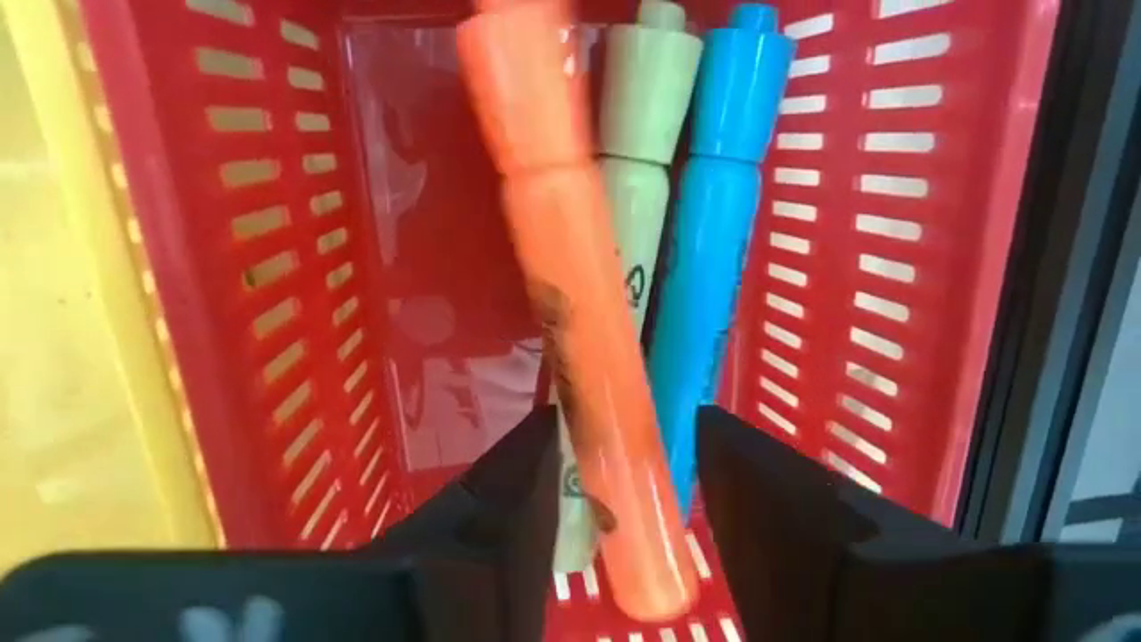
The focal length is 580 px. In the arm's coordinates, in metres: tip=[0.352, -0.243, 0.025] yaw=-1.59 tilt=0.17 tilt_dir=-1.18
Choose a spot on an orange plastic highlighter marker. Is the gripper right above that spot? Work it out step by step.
Orange plastic highlighter marker: pixel (517, 59)
Where the gripper would land: (628, 423)
Gap right in the picture: about -0.020 m
Gap up in the picture: about 0.061 m
Picture right, in the arm's axes = (cos(yaw), sin(yaw)) = (cos(-1.59), sin(-1.59)) = (-0.019, -1.000)
Picture up, in the arm's axes = (-sin(yaw), cos(yaw)) = (1.000, -0.019)
Move = gap right * picture right + gap up * picture up = -0.020 * (-0.019, -1.000) + 0.061 * (1.000, -0.019) = (0.061, 0.019) m
Goal = tip + move = (0.352, -0.243) + (0.061, 0.019) = (0.413, -0.224) m
Distance to move = sqrt(0.061^2 + 0.019^2) = 0.064 m
Lined up (within 0.02 m)? 0.064 >= 0.02, so no
